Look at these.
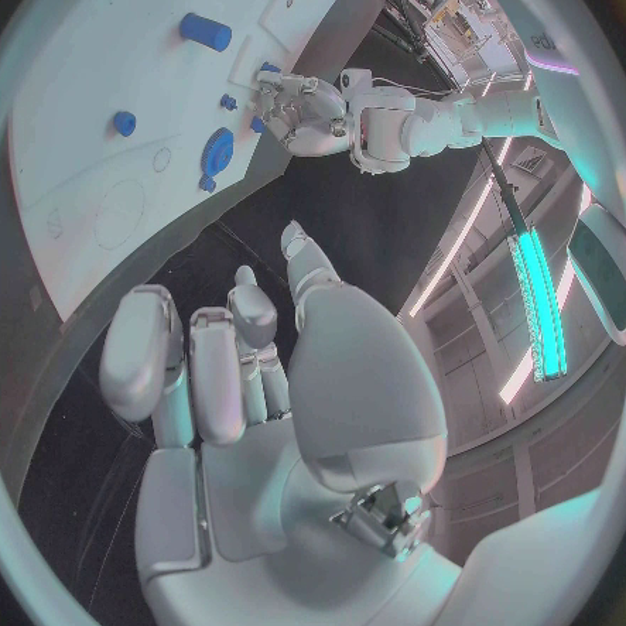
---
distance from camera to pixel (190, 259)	63.8 cm
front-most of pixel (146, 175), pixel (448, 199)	pixel (146, 175)
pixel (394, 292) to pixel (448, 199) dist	68.6 cm
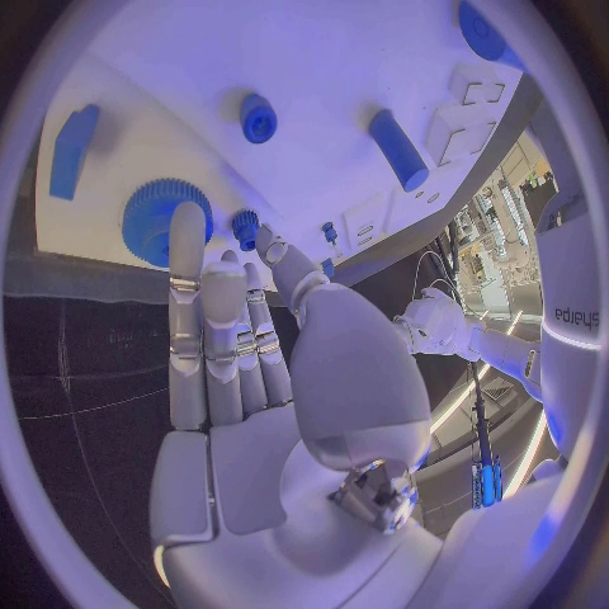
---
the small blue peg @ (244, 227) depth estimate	11.9 cm
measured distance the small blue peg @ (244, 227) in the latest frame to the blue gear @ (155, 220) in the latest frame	6.3 cm
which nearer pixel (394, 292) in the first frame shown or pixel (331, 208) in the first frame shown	pixel (331, 208) in the first frame shown
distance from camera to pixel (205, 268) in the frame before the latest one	69.0 cm
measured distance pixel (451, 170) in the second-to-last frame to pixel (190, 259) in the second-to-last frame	163.8 cm
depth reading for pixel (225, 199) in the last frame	10.1 cm
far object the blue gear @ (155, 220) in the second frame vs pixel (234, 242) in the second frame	pixel (234, 242) in the second frame
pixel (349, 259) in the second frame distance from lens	35.0 cm
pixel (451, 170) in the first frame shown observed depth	99.5 cm
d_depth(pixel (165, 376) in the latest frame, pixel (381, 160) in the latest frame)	42.1 cm
